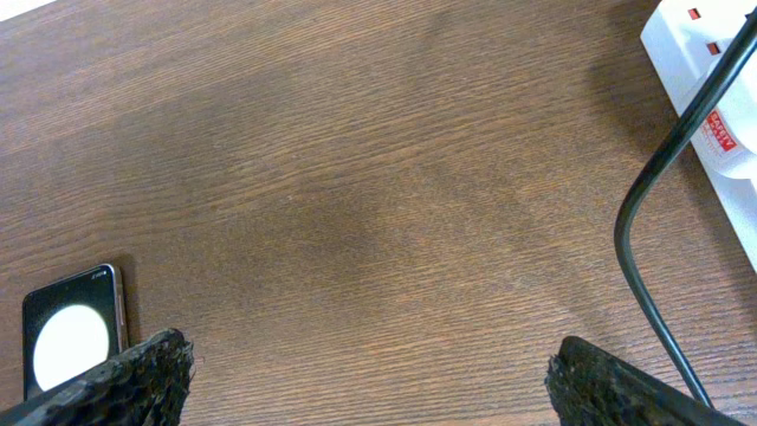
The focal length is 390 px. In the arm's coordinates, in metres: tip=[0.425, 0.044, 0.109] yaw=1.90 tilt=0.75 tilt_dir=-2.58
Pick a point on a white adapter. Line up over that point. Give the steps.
White adapter: pixel (692, 27)
Where the gripper would land: (420, 340)
Error right in the picture ≈ 0.144 m
Error up in the picture ≈ 0.153 m
Picture right, in the arm's axes = (cos(yaw), sin(yaw)) = (cos(1.90), sin(1.90)) = (-0.323, 0.946)
Picture up, in the arm's axes = (-sin(yaw), cos(yaw)) = (-0.946, -0.323)
Move = error right × picture right + error up × picture up = 0.144 × (-0.323, 0.946) + 0.153 × (-0.946, -0.323) = (-0.191, 0.087) m
Target = tip + move = (0.425, 0.044) + (-0.191, 0.087) = (0.234, 0.131) m
Distance to move = √((-0.191)² + 0.087²) = 0.210 m
Lined up already (within 0.02 m)? 0.210 ≥ 0.02, so no
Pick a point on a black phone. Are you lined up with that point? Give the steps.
Black phone: pixel (75, 312)
Where the gripper would land: (420, 340)
Error right in the picture ≈ -0.220 m
Error up in the picture ≈ 0.013 m
Picture right, in the arm's axes = (cos(yaw), sin(yaw)) = (cos(1.90), sin(1.90)) = (-0.323, 0.946)
Picture up, in the arm's axes = (-sin(yaw), cos(yaw)) = (-0.946, -0.323)
Move = error right × picture right + error up × picture up = -0.220 × (-0.323, 0.946) + 0.013 × (-0.946, -0.323) = (0.059, -0.212) m
Target = tip + move = (0.425, 0.044) + (0.059, -0.212) = (0.484, -0.168) m
Distance to move = √(0.059² + (-0.212)²) = 0.220 m
Lined up (within 0.02 m)? 0.220 ≥ 0.02, so no
